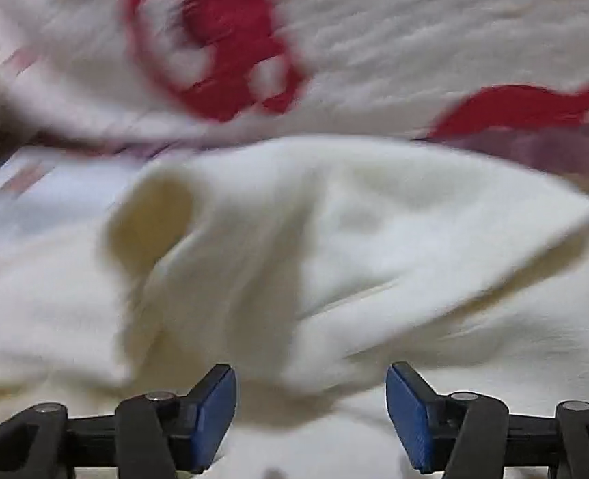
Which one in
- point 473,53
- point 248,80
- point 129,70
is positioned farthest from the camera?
point 129,70

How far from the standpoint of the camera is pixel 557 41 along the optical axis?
0.335 meters

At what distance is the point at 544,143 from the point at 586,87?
0.207ft

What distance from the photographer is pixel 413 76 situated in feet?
1.348

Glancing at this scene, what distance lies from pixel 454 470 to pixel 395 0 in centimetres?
39.3

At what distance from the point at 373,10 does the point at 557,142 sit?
188 millimetres

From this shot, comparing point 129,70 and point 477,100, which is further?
point 129,70

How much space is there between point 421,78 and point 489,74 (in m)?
0.059

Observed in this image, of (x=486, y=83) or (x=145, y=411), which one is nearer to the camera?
(x=145, y=411)

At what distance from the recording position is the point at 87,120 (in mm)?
632

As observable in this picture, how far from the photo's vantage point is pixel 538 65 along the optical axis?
0.353 m

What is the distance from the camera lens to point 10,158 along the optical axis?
701 millimetres

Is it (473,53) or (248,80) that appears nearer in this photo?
(473,53)

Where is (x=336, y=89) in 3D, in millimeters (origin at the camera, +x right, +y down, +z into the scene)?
(38, -136, 449)

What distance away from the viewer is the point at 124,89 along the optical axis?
58.1cm

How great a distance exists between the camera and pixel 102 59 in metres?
0.567

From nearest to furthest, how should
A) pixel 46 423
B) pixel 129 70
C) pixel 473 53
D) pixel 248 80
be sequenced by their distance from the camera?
pixel 46 423 < pixel 473 53 < pixel 248 80 < pixel 129 70

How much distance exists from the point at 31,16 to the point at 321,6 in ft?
1.415

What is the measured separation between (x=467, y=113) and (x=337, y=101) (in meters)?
0.118

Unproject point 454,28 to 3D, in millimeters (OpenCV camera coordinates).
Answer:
(127, -170, 371)

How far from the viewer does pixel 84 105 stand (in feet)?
2.081

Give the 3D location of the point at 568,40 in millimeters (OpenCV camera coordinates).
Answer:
(208, -154, 329)

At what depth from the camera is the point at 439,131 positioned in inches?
16.84
